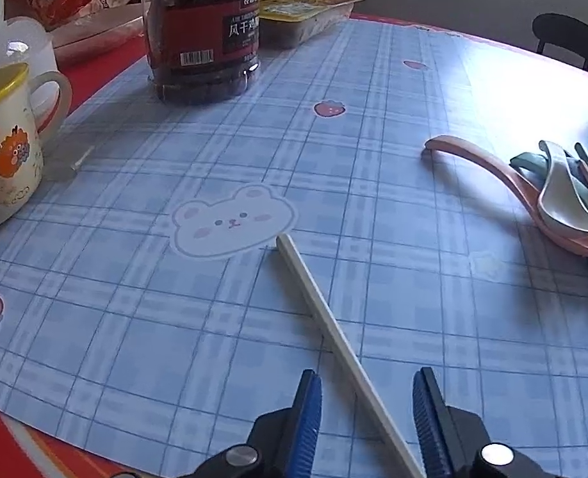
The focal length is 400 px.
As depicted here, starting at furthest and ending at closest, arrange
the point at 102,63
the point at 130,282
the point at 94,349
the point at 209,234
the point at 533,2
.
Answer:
the point at 533,2
the point at 102,63
the point at 209,234
the point at 130,282
the point at 94,349

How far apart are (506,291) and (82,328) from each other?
0.677 feet

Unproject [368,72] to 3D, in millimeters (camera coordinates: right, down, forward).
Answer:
(67, -166, 362)

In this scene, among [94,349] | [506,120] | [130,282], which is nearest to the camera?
[94,349]

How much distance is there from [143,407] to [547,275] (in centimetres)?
20.7

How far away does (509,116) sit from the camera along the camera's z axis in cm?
31.7

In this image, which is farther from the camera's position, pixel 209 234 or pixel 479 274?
pixel 209 234

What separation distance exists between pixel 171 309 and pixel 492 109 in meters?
0.319

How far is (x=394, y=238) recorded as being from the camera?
20.0cm

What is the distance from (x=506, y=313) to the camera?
16.4 cm

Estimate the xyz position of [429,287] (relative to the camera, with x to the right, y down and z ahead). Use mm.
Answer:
(63, 22, 176)

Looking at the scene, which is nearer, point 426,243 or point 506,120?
point 426,243

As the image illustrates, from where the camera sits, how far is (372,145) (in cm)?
26.2

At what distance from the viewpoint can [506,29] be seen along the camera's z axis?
1048mm

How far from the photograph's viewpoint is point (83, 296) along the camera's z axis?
17.6 cm

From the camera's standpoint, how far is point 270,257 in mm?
190

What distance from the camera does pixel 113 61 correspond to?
1.377ft

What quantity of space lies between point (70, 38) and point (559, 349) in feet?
2.208

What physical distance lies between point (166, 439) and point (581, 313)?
20.4 cm

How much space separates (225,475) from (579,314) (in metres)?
0.186

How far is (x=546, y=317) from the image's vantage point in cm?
16.1

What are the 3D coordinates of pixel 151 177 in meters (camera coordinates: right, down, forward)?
(-0.092, -0.041, 0.241)

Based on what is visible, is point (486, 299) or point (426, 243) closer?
point (486, 299)
